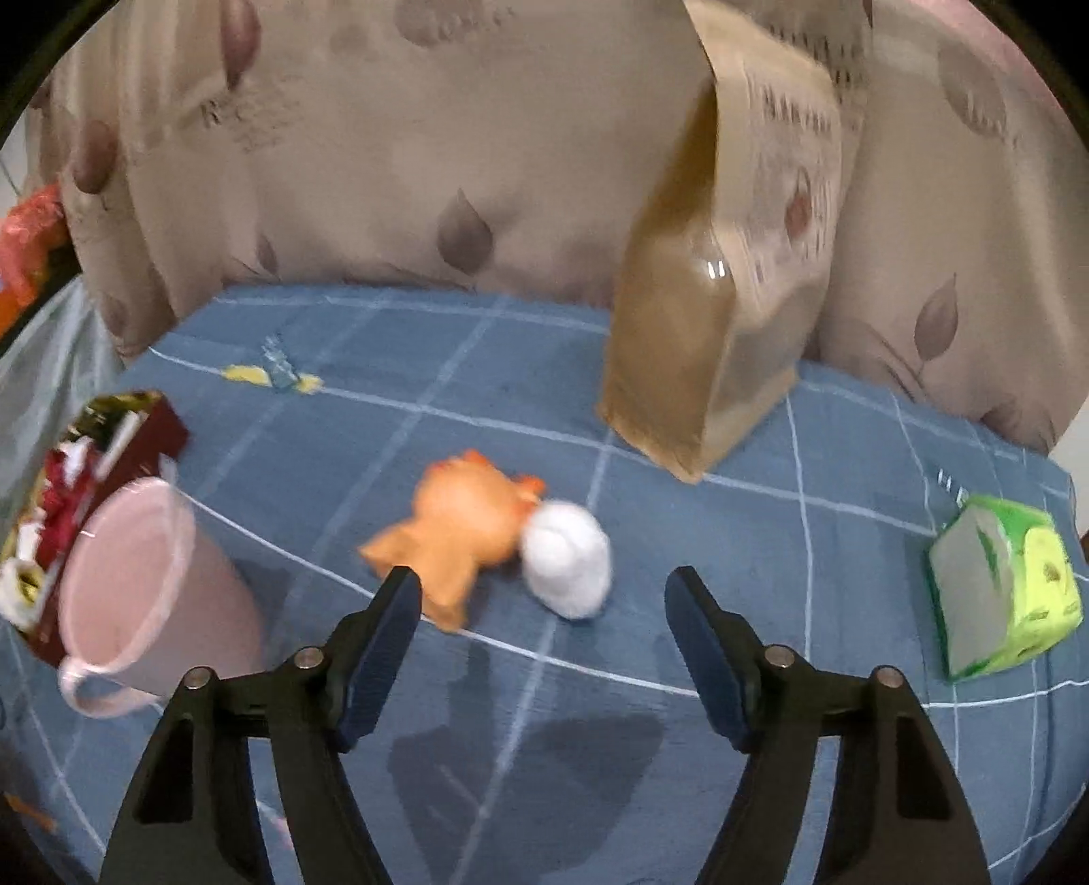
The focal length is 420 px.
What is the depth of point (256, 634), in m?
0.16
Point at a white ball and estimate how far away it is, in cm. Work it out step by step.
Pixel: (565, 545)
Edge pixels: (522, 561), (610, 557)
Span in the image = sqrt((610 - 522)^2 + (561 - 557)^2) = 88 px
True span: about 3.5 cm
Distance = focal length * true span / span in the image = 420 * 3.5 / 88 = 16.7 cm
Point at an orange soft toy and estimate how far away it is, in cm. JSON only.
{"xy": [470, 515], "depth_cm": 17.2}
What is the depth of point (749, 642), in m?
0.07
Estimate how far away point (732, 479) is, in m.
0.23
